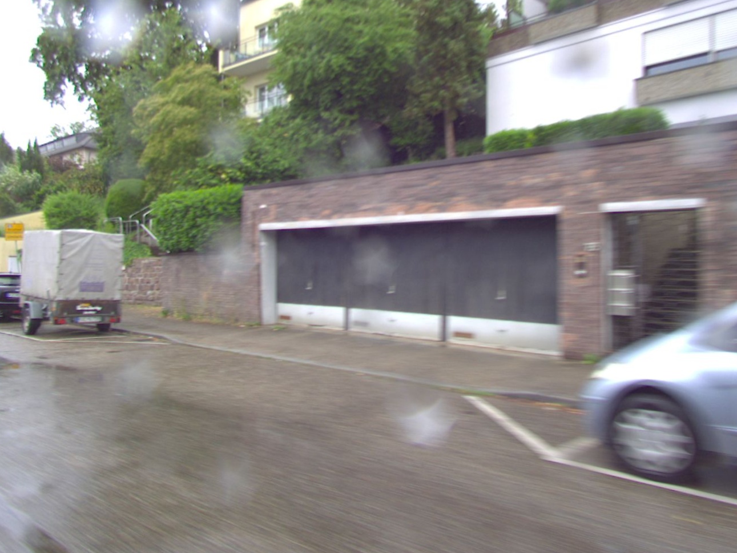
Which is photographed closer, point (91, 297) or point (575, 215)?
point (575, 215)

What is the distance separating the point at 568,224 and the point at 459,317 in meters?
2.76

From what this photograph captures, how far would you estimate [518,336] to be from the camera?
9.91 metres

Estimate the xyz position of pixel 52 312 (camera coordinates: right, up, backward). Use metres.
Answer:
(-6.91, -0.77, -12.53)

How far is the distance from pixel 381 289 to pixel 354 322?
1001mm

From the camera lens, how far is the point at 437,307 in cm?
1098

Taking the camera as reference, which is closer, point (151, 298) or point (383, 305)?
point (383, 305)

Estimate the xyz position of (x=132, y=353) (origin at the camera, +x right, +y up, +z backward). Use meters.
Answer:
(-4.54, -1.43, -11.06)

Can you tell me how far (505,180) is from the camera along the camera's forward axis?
371 inches

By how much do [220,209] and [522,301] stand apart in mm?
8152

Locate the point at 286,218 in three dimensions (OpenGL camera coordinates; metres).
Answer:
(-1.89, 1.31, -13.20)

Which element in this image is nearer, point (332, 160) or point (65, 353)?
point (65, 353)

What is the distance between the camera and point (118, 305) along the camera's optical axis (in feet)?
43.5

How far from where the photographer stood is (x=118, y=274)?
13.3 meters

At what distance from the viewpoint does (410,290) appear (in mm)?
11416

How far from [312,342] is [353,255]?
2.02 meters

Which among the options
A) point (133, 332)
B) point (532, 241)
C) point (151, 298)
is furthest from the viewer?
point (151, 298)

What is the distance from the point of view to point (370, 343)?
11.9 m

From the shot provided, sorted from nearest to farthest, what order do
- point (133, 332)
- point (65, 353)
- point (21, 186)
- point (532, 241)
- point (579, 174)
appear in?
point (579, 174) < point (532, 241) < point (65, 353) < point (133, 332) < point (21, 186)

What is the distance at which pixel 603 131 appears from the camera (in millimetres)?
14397

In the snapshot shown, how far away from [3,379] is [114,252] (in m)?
18.1

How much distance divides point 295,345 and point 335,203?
120 inches

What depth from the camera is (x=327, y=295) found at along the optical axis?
12994 millimetres
